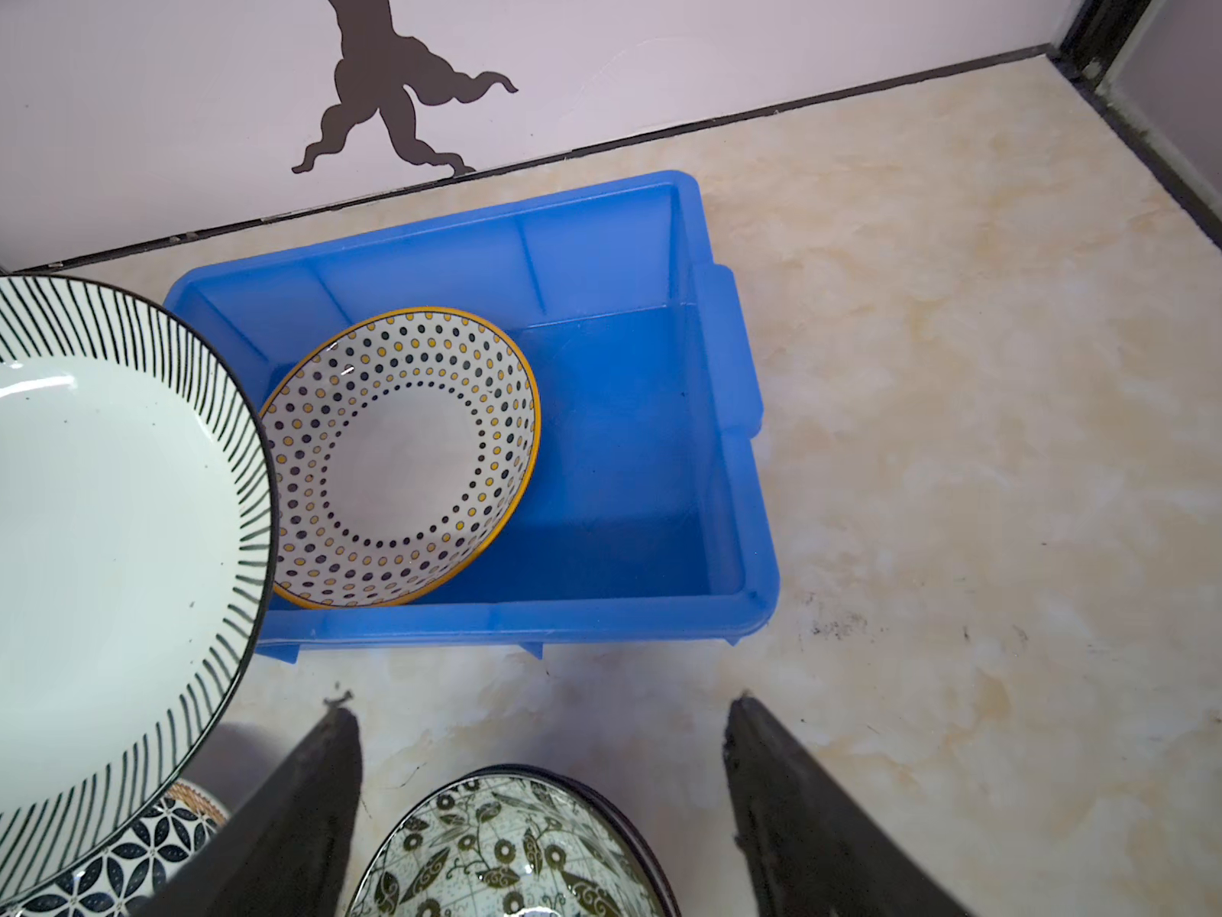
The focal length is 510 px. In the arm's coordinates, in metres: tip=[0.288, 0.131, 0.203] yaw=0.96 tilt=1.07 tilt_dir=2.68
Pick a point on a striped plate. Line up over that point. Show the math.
Striped plate: pixel (50, 463)
Where the gripper would land: (635, 769)
Gap right in the picture: about -0.221 m
Gap up in the picture: about 0.101 m
Picture right, in the arm's axes = (cos(yaw), sin(yaw)) = (cos(0.96), sin(0.96)) = (0.574, 0.819)
Picture up, in the arm's axes = (-sin(yaw), cos(yaw)) = (-0.819, 0.574)
Move = gap right * picture right + gap up * picture up = -0.221 * (0.574, 0.819) + 0.101 * (-0.819, 0.574) = (-0.210, -0.123) m
Target = tip + move = (0.288, 0.131) + (-0.210, -0.123) = (0.078, 0.008) m
Length of the move = sqrt((-0.210)^2 + (-0.123)^2) = 0.243 m
Lined up before the move (within 0.02 m)? 0.243 >= 0.02, so no
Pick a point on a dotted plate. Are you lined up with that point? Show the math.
Dotted plate: pixel (402, 422)
Where the gripper would land: (635, 769)
Gap right in the picture: about -0.142 m
Gap up in the picture: about 0.199 m
Picture right, in the arm's axes = (cos(yaw), sin(yaw)) = (cos(0.96), sin(0.96)) = (0.574, 0.819)
Picture up, in the arm's axes = (-sin(yaw), cos(yaw)) = (-0.819, 0.574)
Move = gap right * picture right + gap up * picture up = -0.142 * (0.574, 0.819) + 0.199 * (-0.819, 0.574) = (-0.244, -0.002) m
Target = tip + move = (0.288, 0.131) + (-0.244, -0.002) = (0.044, 0.129) m
Length of the move = sqrt((-0.244)^2 + (-0.002)^2) = 0.244 m
Lined up (within 0.02 m)? 0.244 >= 0.02, so no
